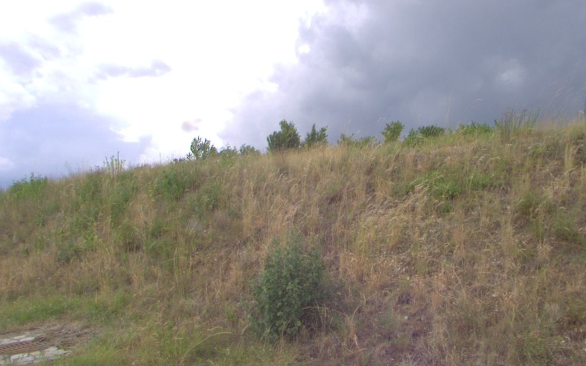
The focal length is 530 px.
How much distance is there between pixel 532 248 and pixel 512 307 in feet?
3.75

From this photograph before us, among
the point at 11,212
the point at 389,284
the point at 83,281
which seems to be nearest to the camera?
the point at 389,284

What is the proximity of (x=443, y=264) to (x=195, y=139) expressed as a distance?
63.4 meters

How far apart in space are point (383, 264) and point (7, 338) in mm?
5506

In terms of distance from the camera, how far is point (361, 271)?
7.12 m

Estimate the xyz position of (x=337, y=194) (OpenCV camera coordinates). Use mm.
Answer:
(784, 201, 9281)

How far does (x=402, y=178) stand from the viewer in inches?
352

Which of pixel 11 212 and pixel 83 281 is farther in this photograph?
pixel 11 212

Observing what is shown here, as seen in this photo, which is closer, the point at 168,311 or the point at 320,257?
the point at 320,257

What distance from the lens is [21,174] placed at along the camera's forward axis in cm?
1987

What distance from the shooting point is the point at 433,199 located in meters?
7.86

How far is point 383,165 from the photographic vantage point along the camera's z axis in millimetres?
9334

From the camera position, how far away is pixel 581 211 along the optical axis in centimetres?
661

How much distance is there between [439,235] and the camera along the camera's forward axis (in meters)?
7.25

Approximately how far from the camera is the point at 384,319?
6.09 meters

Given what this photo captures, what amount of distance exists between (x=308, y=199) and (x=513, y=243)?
3874 millimetres

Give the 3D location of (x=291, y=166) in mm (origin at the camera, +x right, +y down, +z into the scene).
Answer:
(-19, -315, 11002)

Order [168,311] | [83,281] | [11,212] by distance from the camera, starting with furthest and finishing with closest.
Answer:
[11,212] → [83,281] → [168,311]

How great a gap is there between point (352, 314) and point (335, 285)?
1.32 feet

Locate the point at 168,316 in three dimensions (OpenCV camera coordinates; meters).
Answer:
(-1.78, 1.84, 7.53)

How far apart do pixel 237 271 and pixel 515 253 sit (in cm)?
405

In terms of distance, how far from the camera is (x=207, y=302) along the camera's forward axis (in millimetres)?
7889

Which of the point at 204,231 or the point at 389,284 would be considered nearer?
the point at 389,284
